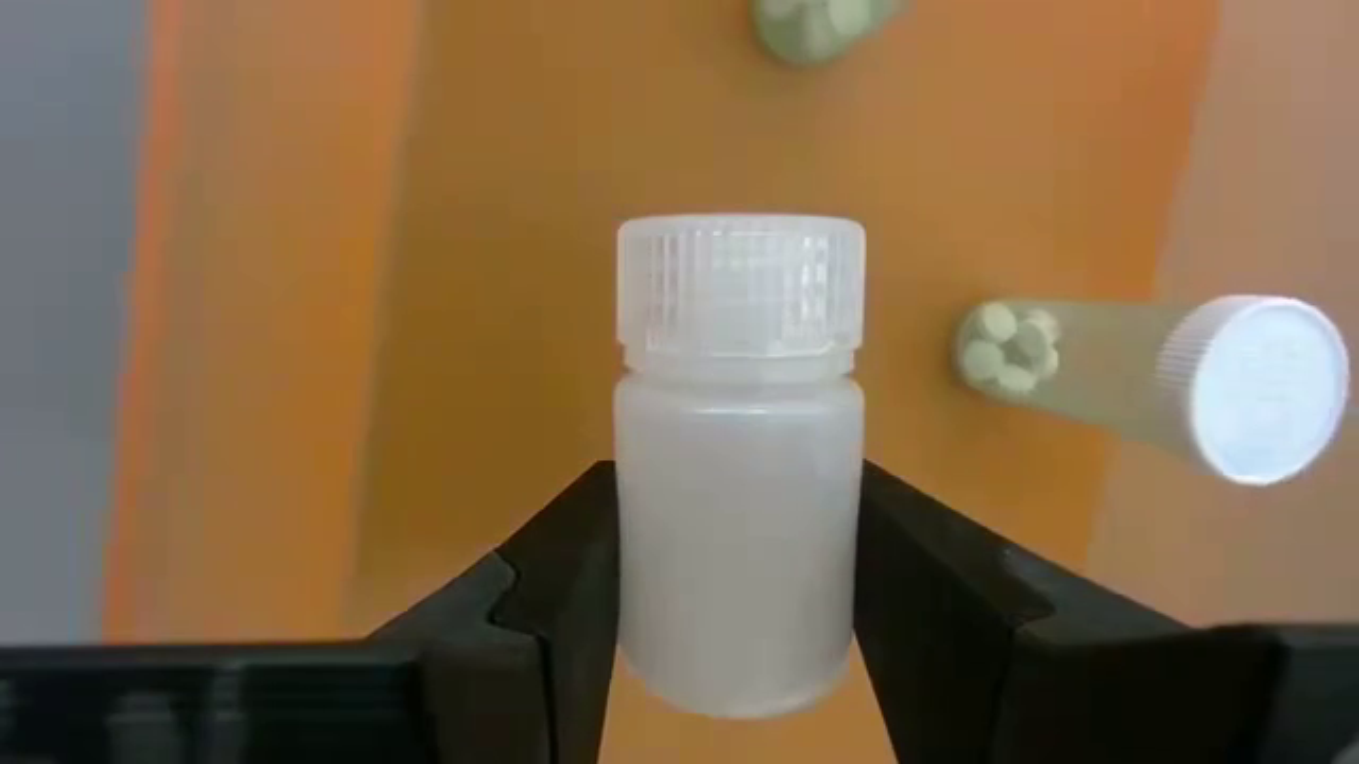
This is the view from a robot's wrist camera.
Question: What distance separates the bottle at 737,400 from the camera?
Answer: Close to 8.3 centimeters.

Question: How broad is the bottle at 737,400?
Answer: Approximately 3.2 centimeters.

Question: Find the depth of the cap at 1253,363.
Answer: Around 9.8 centimeters.

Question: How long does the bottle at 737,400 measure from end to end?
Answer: It's about 6.3 centimeters long.

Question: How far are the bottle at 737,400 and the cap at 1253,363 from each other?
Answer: About 7.7 centimeters, straight-line.

